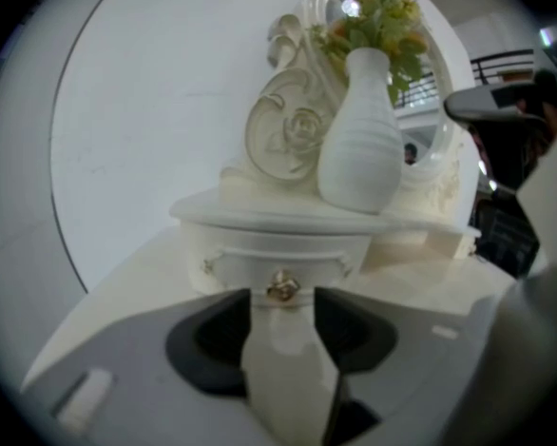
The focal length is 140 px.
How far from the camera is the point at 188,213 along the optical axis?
3.68 inches

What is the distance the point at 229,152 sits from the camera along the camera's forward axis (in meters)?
0.226

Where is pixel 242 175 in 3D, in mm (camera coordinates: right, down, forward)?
(-54, -71, 205)

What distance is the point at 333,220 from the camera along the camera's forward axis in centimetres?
10.9

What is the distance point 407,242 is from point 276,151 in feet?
1.251

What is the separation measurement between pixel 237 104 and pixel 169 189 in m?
0.200

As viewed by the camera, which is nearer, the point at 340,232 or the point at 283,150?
the point at 340,232

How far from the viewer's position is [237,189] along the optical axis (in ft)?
0.696

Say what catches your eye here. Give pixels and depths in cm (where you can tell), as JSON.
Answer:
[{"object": "small drawer", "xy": [279, 260], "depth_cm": 11.2}, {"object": "little gold knob", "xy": [281, 286]}, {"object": "white vase", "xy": [360, 138], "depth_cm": 10.9}]

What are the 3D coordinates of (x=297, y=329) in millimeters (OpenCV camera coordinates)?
(17, 97, 113)

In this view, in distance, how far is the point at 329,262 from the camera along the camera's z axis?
0.392 feet

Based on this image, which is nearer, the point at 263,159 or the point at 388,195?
the point at 388,195

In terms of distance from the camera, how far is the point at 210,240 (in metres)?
0.105

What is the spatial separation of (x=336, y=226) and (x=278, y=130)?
0.537 ft

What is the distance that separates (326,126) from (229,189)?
177 millimetres

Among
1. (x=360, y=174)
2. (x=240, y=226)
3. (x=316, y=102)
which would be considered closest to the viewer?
(x=240, y=226)

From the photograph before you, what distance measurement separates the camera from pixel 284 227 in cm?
10.0

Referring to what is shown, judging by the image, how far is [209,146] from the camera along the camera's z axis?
21.8 centimetres
